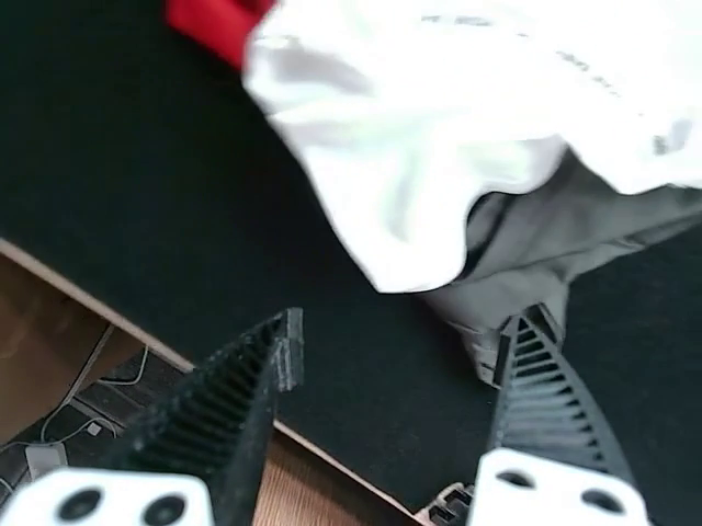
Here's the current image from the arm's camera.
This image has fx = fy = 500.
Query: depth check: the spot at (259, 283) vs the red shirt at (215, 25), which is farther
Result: spot at (259, 283)
